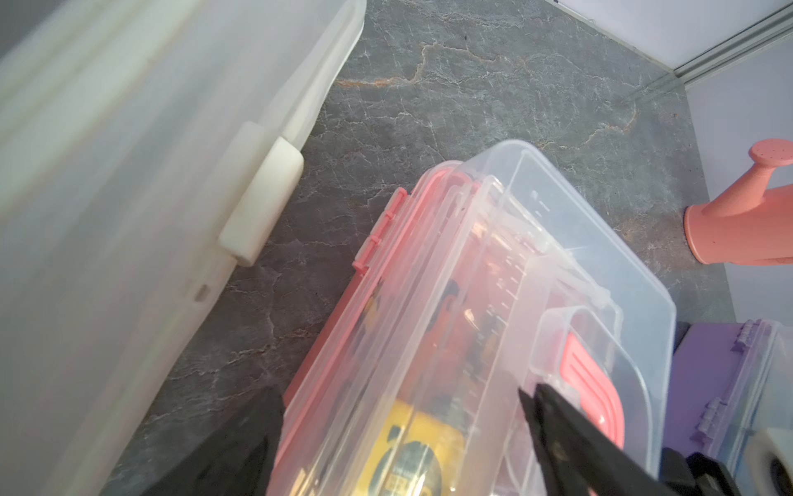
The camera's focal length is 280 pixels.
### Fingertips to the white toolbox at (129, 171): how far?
98 mm, roughly.

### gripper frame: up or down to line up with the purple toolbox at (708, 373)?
It's down.

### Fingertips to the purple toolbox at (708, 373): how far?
425 mm, roughly.

